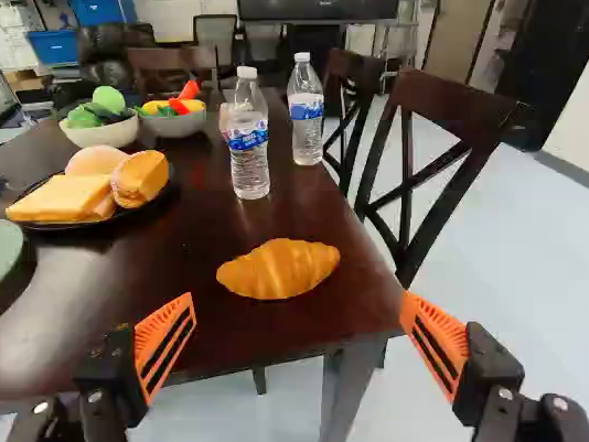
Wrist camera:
camera range to the golden croissant at 278,269 = 11 in.
farther from camera (pixel 435,286 vs pixel 246,337) = Pixel 435,286.
farther target (pixel 132,390, pixel 79,9) = Pixel 79,9.
pixel 125,170 distance from viewpoint = 17 in.
